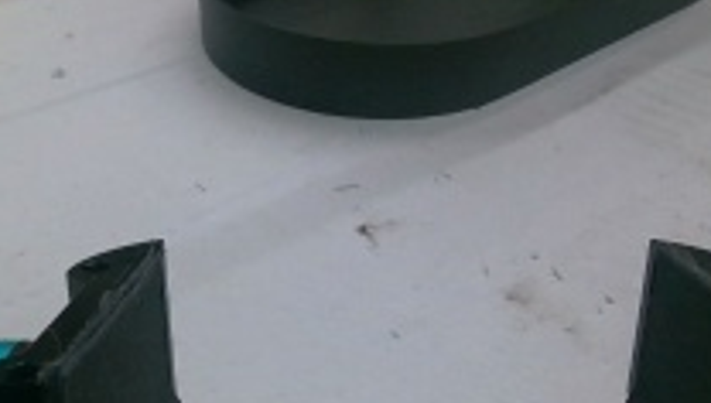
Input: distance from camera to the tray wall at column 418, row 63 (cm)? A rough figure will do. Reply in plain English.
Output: Estimated at 27 centimeters.
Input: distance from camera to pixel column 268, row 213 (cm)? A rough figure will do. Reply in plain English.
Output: Estimated at 24 centimeters.
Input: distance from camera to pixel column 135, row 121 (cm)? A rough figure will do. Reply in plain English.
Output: Estimated at 28 centimeters.
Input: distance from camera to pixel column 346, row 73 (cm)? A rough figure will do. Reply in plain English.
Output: Estimated at 27 centimeters.
